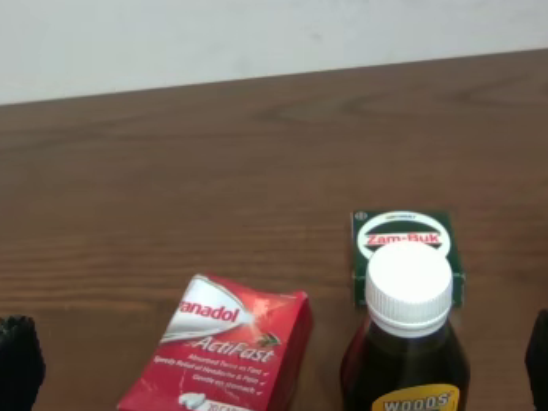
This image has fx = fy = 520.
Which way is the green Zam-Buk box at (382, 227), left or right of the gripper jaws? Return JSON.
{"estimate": "right"}
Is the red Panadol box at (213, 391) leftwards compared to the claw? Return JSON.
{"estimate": true}
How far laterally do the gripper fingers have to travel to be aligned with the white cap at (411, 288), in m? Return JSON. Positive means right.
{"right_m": 0.048}
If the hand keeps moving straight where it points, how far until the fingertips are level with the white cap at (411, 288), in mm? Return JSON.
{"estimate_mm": 68}
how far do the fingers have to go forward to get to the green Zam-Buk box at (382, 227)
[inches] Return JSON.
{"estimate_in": 8.1}
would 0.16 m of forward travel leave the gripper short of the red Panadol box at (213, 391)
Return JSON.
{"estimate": false}
